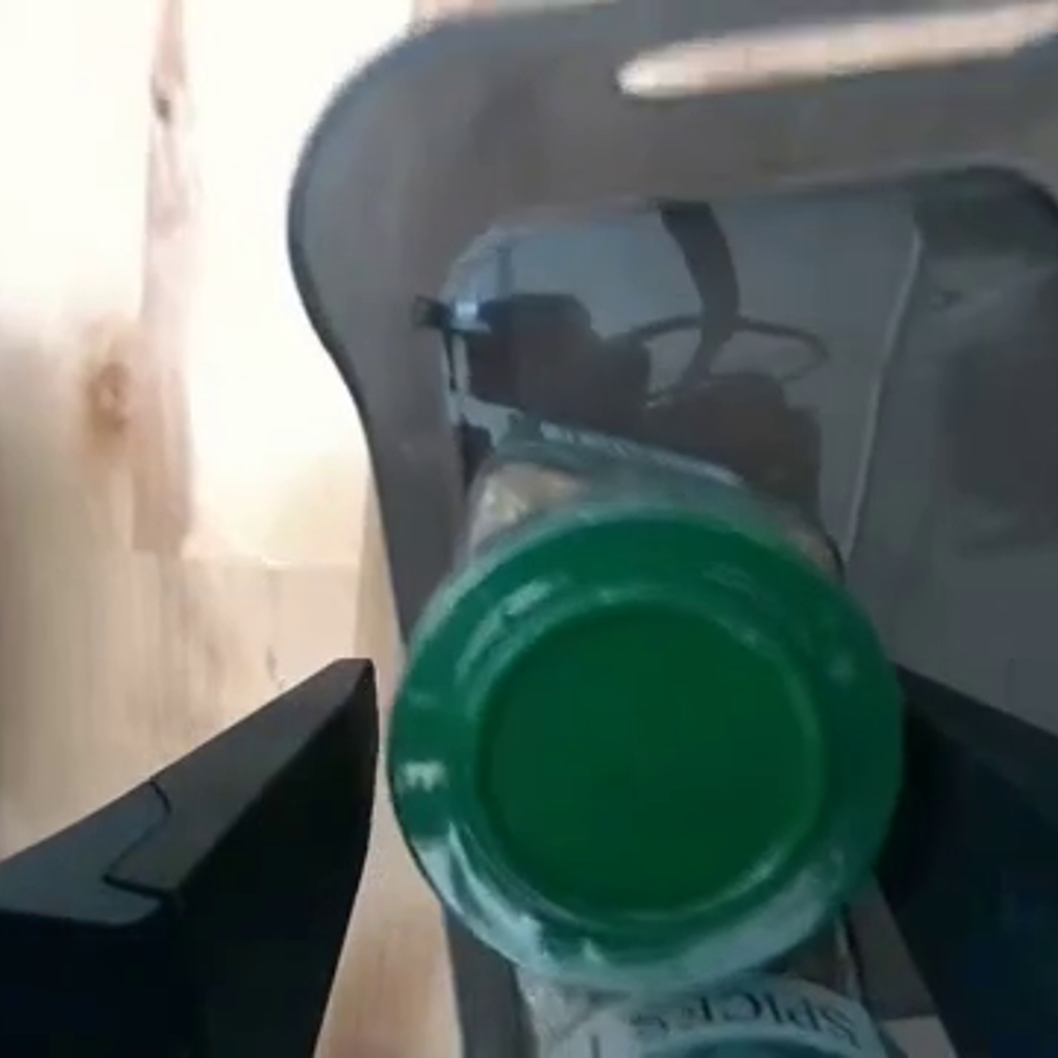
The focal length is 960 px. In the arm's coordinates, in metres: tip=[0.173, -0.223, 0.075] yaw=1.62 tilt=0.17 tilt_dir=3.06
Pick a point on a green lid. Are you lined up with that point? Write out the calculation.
Green lid: at (645, 750)
Going straight down, the gripper lands at: (592, 705)
Offset right in the image ≈ 0.000 m
Offset up in the image ≈ 0.009 m (measured parallel to the ground, though from here the point appears below the landing spot)
Image right, in the arm's axes = (cos(yaw), sin(yaw)) = (cos(1.62), sin(1.62)) = (-0.049, 0.999)
Image up, in the arm's axes = (-sin(yaw), cos(yaw)) = (-0.999, -0.049)
Move = offset right * image right + offset up * image up = 0.000 * (-0.049, 0.999) + 0.009 * (-0.999, -0.049) = (-0.009, 0.000) m
New position = tip + move = (0.173, -0.223) + (-0.009, 0.000) = (0.164, -0.223) m
Length of the move = sqrt((-0.009)^2 + 0.000^2) = 0.009 m
Lined up (within 0.02 m)? 0.009 < 0.02, so yes
